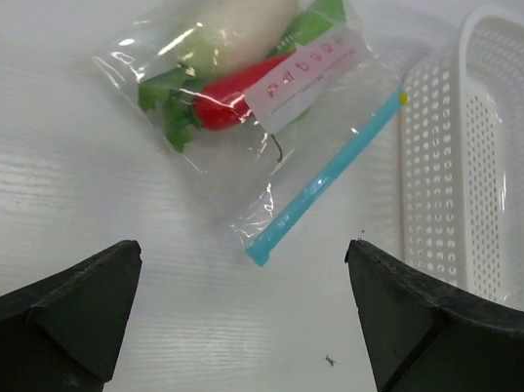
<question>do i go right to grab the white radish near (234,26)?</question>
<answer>nope</answer>
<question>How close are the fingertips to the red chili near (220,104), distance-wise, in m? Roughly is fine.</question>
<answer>The red chili near (220,104) sits 0.13 m from the gripper's fingertips.</answer>
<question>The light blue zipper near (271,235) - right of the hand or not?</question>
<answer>yep</answer>
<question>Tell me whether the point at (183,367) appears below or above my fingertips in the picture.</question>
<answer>The point at (183,367) appears below the fingertips in the picture.</answer>
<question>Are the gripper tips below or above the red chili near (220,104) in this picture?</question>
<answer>In the picture, the gripper tips are below the red chili near (220,104).</answer>
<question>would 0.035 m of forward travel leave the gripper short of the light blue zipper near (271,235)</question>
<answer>yep</answer>
